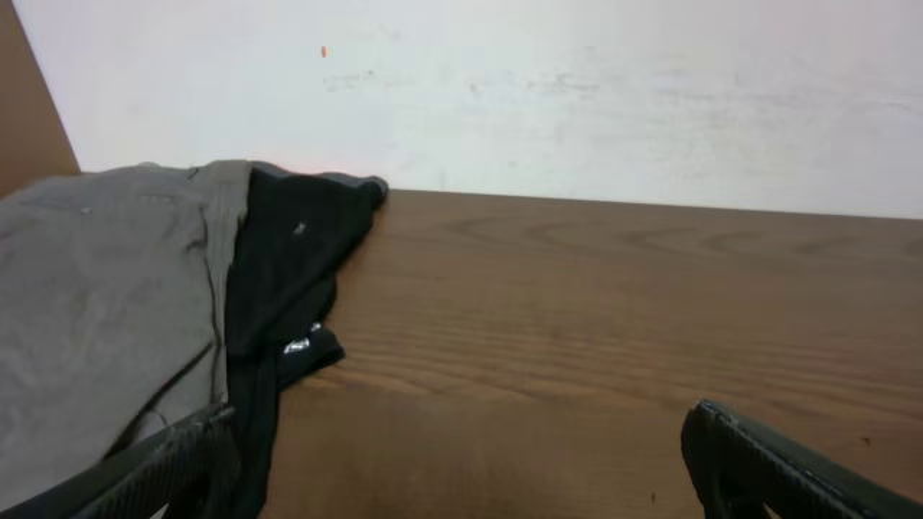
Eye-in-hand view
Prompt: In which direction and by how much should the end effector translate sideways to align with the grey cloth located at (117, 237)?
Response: 288 mm left

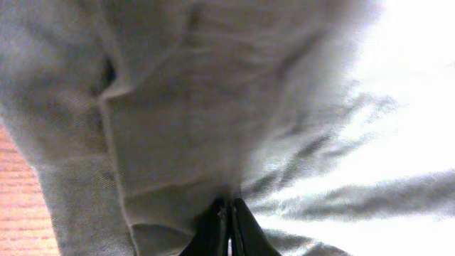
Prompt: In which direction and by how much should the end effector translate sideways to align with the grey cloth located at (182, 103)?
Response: 15 mm left

